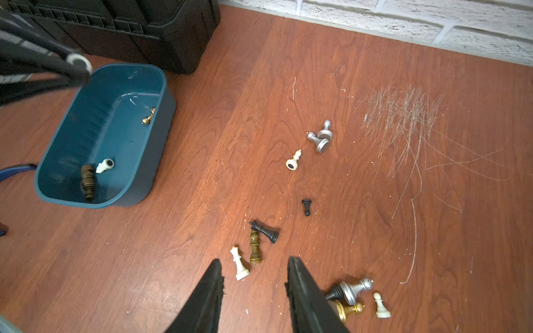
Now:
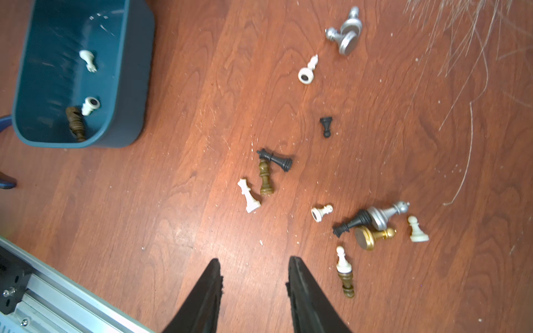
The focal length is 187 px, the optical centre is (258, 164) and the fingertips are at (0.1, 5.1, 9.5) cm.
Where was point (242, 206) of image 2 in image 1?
[232, 273]
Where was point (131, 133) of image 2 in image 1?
[140, 195]
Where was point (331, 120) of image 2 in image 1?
[310, 201]
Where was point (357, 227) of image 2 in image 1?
[332, 300]
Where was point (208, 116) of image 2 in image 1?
[210, 187]
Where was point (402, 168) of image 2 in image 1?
[366, 248]
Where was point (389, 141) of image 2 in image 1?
[356, 223]
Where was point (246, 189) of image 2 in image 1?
[237, 256]
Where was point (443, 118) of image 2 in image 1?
[394, 209]
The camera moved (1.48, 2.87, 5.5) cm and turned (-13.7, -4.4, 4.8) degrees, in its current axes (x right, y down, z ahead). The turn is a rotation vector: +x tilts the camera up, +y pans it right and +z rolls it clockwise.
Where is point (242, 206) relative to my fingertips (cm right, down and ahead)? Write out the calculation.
Match in image 1: (232, 273)
Lens distortion: small, but non-square pixels can throw off triangulation
Depth by eye: about 24.9 cm
Right of the camera: about -2.1 cm
Down from the camera: about 5.3 cm
From the fingertips = (right, down, depth) - fingertips = (-2.1, 5.3, 24.9) - (0.1, 5.1, 9.5) = (-2.2, 0.2, 15.4) cm
Is that point where the fingertips would close? no
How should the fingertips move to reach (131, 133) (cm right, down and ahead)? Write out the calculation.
Match in image 1: (140, 195)
Lens distortion: small
Without the rotation = (140, 195) rotated by (13.7, 4.4, -4.8) degrees = (162, 158)
Shift in x = 162 - 131 = 31 px
Pixels from centre = 162 - 258 = -96 px
Depth = (focal length * move right - pixels from centre * move ahead) / shift = (187 * 1.48 - (-96) * 5.5) / 31 = (276.76 - (-528)) / 31 = 804.76 / 31 = 26.0 cm
Right of the camera: about -17.6 cm
Down from the camera: about -4.0 cm
From the fingertips = (right, down, depth) - fingertips = (-17.6, -4.0, 26.0) - (0.1, 5.1, 9.5) = (-17.7, -9.1, 16.5) cm
Is that point where the fingertips would close? no
